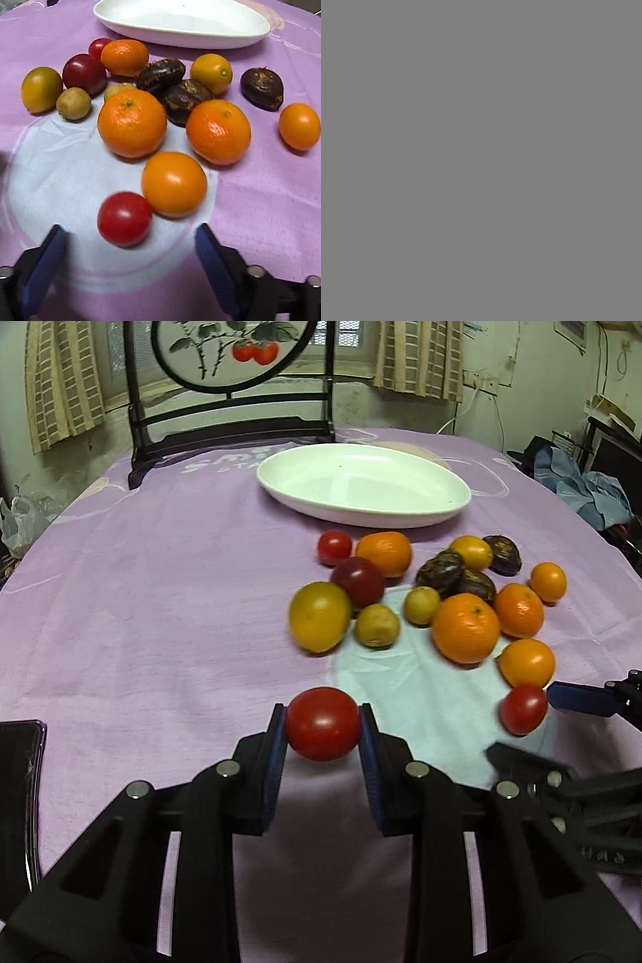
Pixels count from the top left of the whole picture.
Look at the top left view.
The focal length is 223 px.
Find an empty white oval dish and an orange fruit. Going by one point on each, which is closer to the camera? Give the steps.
Empty white oval dish: at (184, 39), depth ≈ 19.2 cm
Orange fruit: at (173, 183), depth ≈ 11.0 cm
Comparison: 11.0 < 19.2
Closer to the camera: orange fruit
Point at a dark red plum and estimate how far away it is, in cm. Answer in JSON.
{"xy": [83, 74], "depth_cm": 17.3}
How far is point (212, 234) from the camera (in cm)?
9.9
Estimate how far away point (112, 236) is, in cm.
10.8
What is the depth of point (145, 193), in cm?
12.0
